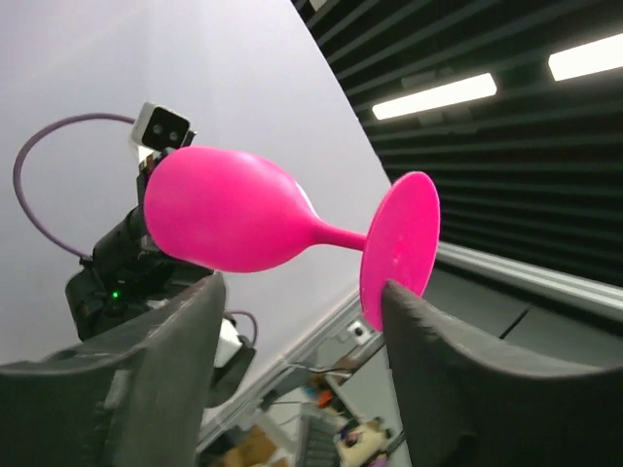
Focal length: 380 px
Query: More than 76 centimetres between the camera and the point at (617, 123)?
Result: yep
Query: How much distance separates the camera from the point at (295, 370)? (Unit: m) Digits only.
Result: 0.969
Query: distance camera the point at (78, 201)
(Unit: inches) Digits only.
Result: 29.0
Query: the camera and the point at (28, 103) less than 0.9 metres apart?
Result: yep
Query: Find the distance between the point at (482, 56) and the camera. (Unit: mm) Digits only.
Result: 2086
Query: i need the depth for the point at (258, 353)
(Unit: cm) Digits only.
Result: 93.7
